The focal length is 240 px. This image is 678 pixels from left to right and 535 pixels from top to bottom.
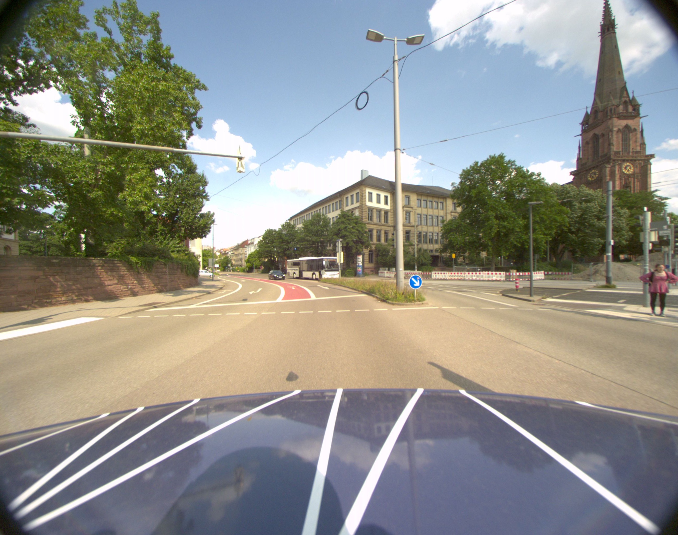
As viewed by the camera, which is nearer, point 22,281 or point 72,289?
point 22,281

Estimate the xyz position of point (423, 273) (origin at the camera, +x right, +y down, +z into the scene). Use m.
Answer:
(11.98, 0.48, 34.39)

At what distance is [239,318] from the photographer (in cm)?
875

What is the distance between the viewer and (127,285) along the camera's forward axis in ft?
48.3

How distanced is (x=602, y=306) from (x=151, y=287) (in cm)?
2554

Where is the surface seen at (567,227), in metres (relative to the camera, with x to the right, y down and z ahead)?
(41.34, -7.72, 43.29)

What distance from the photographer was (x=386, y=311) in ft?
31.9

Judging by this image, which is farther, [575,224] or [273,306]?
[575,224]

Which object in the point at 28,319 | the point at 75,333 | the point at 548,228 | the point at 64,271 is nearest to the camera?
the point at 75,333

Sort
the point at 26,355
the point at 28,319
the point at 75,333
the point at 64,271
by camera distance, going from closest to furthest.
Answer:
the point at 26,355 < the point at 75,333 < the point at 28,319 < the point at 64,271

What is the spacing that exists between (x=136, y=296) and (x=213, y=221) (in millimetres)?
17652

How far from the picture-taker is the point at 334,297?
14123 millimetres

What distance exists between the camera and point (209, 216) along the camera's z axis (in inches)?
1204

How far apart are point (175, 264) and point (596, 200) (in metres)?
58.3

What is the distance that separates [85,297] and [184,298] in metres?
4.42

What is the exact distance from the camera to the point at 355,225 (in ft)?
141

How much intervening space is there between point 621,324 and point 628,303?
6.17m

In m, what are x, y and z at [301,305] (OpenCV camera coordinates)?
(-1.84, 1.70, 11.40)

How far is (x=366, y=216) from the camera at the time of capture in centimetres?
5108

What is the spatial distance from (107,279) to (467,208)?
166ft

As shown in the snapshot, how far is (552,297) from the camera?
1339 centimetres

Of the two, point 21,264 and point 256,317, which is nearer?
point 256,317

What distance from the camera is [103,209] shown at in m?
13.0
